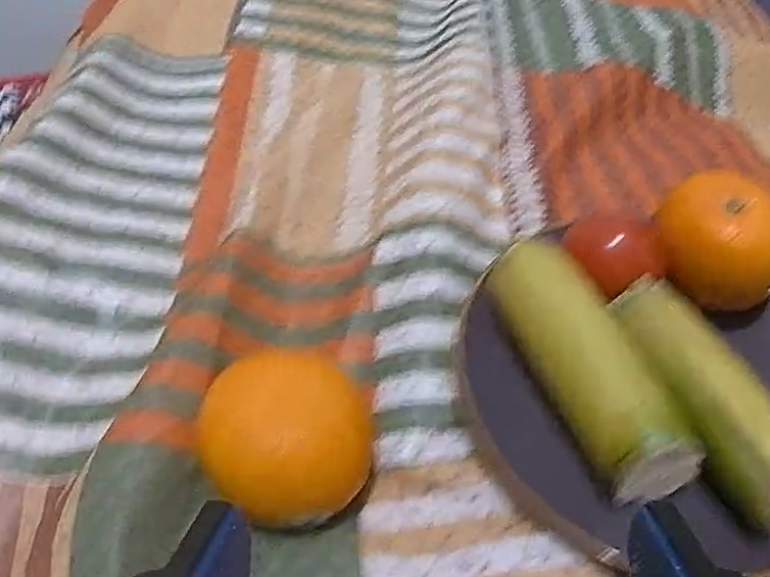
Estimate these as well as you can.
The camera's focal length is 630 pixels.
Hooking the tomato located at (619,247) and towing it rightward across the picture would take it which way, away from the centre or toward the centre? away from the centre
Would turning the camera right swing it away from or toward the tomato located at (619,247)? toward
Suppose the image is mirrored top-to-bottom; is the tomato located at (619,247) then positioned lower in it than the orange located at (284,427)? yes
